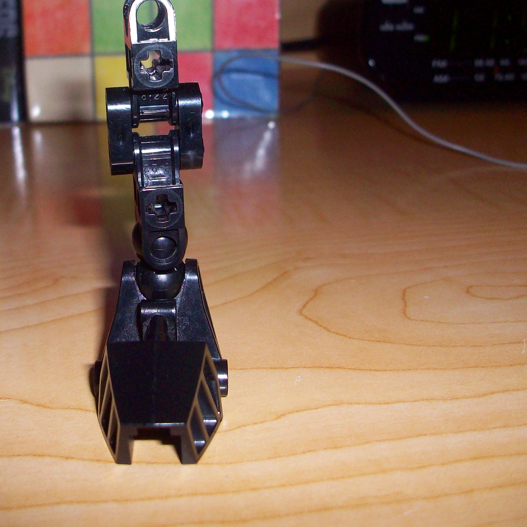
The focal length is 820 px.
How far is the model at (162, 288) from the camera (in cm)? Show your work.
Opposite edges: (128, 0), (128, 464)
Actual size ~ 8.5 cm
Size in pixels = 464 - 0 = 464 px
Distance = focal length * actual size / size in pixels = 820 * 8.5 / 464 = 15.0 cm
